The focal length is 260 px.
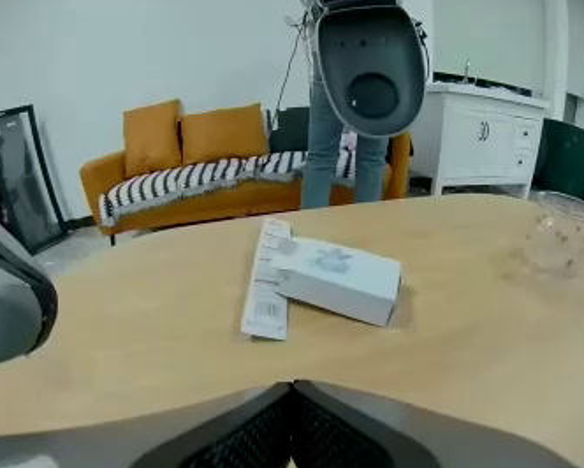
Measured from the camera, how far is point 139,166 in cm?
149.5

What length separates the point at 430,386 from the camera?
0.17 m

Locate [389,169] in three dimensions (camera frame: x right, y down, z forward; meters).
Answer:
(0.506, -0.341, 1.332)

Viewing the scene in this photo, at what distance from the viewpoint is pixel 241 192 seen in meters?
1.27

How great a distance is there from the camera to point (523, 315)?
210 mm

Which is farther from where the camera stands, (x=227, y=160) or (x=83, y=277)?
(x=227, y=160)

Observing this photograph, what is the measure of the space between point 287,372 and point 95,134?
7.228 feet

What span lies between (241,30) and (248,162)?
98.2cm

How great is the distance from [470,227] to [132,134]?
183.9cm

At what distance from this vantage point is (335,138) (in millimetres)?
1092

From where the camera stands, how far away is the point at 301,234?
411 millimetres

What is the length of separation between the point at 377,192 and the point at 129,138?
1.52m

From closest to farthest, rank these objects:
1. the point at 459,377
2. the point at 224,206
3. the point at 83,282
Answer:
the point at 459,377 → the point at 83,282 → the point at 224,206

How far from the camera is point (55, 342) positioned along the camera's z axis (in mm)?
225

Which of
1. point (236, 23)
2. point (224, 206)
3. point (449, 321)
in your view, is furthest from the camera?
point (236, 23)

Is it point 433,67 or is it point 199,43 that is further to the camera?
point 433,67

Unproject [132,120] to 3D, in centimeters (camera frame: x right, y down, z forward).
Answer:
(-103.3, -75.3, 154.5)

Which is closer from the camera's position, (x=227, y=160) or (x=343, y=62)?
(x=343, y=62)

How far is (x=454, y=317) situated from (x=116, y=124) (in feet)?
7.14

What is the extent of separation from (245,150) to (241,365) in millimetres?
1565

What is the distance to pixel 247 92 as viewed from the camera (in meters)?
1.69

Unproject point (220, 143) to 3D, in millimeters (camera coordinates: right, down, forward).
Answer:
(-435, -558, 1580)

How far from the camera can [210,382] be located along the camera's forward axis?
18.6 centimetres
